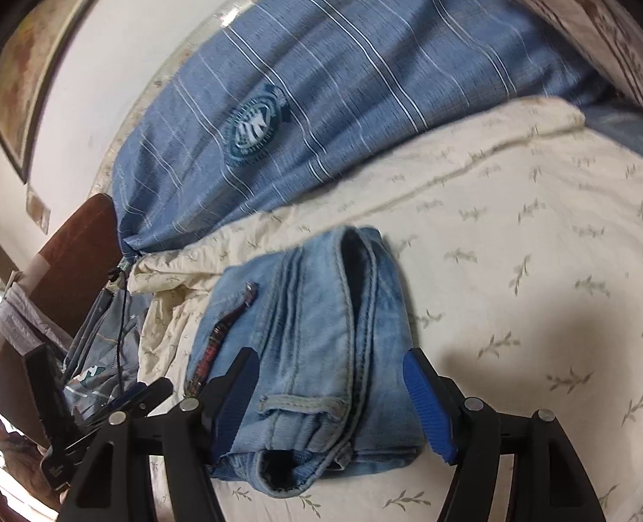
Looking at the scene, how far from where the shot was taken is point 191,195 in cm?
48.9

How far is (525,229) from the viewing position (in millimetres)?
149

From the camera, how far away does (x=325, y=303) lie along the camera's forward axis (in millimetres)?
181

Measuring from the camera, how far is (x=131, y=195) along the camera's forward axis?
1.735 ft

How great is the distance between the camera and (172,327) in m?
0.46

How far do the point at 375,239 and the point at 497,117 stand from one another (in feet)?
0.73

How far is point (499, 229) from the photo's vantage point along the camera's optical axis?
0.17 meters

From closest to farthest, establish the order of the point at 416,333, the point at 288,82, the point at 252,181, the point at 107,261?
the point at 416,333 < the point at 288,82 < the point at 252,181 < the point at 107,261

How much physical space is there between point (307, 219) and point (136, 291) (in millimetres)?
381

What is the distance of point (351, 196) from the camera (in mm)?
344

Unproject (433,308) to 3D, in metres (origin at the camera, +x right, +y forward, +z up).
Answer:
(0.077, 0.169, -0.032)

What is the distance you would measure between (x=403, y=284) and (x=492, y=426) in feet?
0.48

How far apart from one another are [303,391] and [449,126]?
1.129ft

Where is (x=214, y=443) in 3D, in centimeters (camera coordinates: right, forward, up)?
(-3.3, 6.1, -5.4)

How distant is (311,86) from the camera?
14.42 inches

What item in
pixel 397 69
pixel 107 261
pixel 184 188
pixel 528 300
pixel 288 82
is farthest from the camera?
pixel 107 261

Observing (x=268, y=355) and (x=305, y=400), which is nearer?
(x=305, y=400)

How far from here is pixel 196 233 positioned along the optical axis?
1.681ft

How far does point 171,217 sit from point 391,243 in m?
0.49

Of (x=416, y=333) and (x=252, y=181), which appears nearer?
(x=416, y=333)

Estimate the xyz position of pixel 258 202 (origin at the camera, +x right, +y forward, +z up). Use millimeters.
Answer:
(-109, 446, 103)

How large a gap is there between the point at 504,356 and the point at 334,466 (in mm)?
114

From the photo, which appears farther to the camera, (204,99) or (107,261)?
(107,261)
